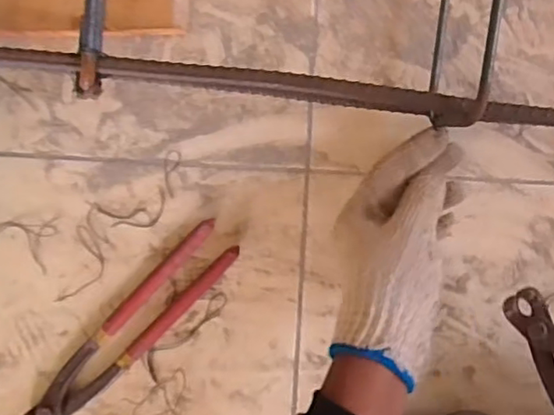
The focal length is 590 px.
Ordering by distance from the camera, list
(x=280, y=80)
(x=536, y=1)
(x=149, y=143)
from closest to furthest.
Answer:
(x=280, y=80) < (x=536, y=1) < (x=149, y=143)

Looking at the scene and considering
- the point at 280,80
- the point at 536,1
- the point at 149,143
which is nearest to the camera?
the point at 280,80

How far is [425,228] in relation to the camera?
1.229ft

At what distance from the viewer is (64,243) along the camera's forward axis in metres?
0.534

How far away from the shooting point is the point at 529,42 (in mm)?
445

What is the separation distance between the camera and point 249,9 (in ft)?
1.591

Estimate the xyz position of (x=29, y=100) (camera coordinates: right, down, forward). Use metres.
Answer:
(-0.208, -0.094, 0.530)

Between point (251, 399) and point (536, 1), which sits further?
point (251, 399)

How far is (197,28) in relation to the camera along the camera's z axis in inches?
19.49

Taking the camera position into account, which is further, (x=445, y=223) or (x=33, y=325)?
(x=33, y=325)

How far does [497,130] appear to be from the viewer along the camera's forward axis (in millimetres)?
455

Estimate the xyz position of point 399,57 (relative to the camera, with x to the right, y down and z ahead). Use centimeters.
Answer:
(10.0, -12.2, 46.5)

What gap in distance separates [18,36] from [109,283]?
21.5 centimetres

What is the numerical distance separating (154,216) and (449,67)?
273 mm

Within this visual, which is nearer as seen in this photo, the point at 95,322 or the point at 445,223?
the point at 445,223

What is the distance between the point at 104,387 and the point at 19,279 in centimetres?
11.6

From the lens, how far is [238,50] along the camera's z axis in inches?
19.35

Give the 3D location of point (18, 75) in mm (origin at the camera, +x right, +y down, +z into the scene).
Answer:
(-219, -115, 530)

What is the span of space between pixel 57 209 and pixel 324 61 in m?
0.257

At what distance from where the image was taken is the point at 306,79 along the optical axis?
37.2 centimetres

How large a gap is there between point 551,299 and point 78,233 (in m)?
0.391

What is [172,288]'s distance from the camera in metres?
0.519

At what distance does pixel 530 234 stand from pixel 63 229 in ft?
1.266
